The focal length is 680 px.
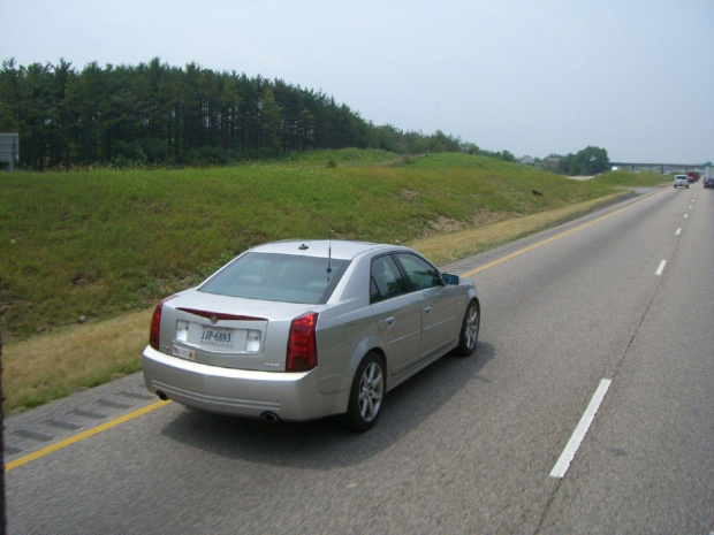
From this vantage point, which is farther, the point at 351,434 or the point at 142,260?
the point at 142,260

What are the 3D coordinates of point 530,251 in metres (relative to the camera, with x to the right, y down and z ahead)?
(4.94, -0.46, 19.23)

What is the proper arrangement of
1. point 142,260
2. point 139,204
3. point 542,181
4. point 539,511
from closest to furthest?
1. point 539,511
2. point 142,260
3. point 139,204
4. point 542,181

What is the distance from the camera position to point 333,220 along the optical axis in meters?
23.4

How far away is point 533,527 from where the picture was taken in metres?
4.05

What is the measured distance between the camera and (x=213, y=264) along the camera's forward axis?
15961 millimetres

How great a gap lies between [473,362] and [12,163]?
47.0 feet

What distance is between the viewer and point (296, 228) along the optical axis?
20.8m

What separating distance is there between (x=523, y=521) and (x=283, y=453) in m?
1.88

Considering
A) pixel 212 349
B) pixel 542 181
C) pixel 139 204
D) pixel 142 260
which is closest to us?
pixel 212 349

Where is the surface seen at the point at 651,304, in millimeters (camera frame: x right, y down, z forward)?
(5005, 627, 11484)

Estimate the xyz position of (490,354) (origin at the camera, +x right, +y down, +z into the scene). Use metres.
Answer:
(1.61, 1.06, 8.16)

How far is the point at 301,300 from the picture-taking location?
5.46 m

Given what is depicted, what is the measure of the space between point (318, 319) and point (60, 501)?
82.6 inches

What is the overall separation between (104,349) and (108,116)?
157ft

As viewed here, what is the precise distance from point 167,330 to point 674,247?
18829 mm

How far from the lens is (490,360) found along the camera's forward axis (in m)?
7.91

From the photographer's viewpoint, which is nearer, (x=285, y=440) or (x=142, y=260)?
(x=285, y=440)

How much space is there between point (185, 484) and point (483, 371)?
390 cm

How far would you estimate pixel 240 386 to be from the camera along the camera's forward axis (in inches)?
196

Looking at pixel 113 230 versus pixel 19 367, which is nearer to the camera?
pixel 19 367

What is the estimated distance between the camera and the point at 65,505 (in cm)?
423

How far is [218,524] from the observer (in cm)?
402
